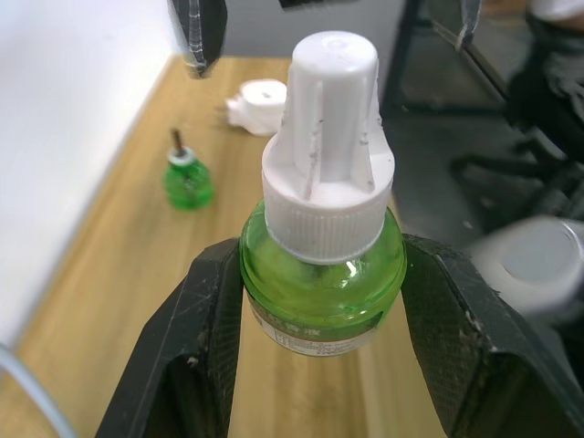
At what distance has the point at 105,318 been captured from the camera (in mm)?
263

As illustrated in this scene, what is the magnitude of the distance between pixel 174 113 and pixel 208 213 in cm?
18.5

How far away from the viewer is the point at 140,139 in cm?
41.3

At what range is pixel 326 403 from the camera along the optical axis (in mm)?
223

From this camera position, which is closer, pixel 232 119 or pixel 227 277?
pixel 227 277

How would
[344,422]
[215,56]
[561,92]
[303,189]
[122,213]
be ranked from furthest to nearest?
[561,92] > [122,213] > [344,422] > [215,56] > [303,189]

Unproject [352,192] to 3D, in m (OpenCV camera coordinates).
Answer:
(0.011, -0.004, 0.063)

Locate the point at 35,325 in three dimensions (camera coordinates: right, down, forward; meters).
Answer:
(-0.185, 0.080, 0.262)

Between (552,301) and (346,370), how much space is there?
17.5cm

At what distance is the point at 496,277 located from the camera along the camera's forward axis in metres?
0.307

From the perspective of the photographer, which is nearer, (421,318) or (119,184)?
(421,318)

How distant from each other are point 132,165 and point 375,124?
0.367 m

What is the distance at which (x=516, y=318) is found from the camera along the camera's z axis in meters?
0.061

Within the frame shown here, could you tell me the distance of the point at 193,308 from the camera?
0.212ft

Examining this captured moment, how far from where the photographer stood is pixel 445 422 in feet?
0.222

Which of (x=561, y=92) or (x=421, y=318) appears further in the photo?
(x=561, y=92)

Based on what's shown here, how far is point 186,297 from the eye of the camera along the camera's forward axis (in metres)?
0.067

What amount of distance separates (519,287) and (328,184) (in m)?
0.299

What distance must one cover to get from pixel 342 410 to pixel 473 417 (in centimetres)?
17.9

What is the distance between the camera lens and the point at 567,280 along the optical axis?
10.71 inches

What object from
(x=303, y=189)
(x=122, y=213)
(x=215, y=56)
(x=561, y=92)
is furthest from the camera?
(x=561, y=92)

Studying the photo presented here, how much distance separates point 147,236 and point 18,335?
11.3 centimetres

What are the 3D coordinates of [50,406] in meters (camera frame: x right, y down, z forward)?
(-0.143, 0.114, 0.214)
